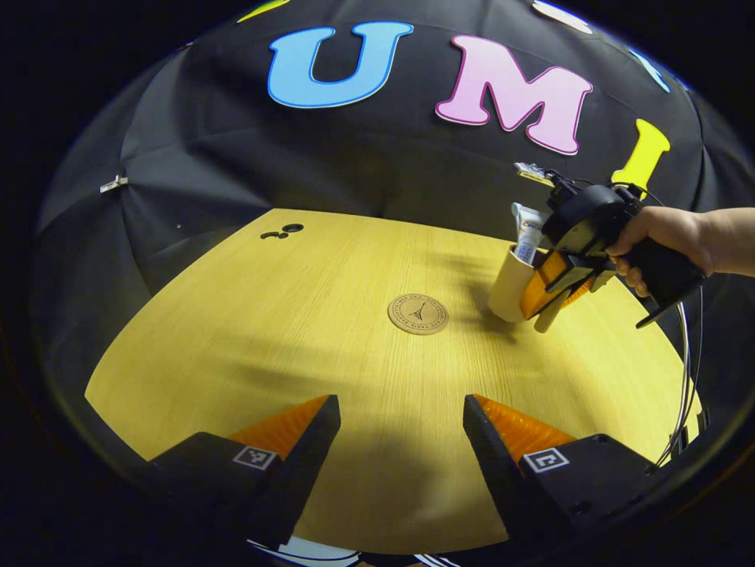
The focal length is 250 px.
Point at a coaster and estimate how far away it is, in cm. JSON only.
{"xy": [418, 313], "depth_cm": 37.5}
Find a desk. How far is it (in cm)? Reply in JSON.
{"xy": [281, 339], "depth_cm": 29.1}
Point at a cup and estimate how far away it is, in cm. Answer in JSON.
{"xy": [510, 286], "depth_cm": 31.6}
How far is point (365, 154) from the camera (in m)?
0.50
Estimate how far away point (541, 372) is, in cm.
30.3
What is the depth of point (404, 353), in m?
0.31
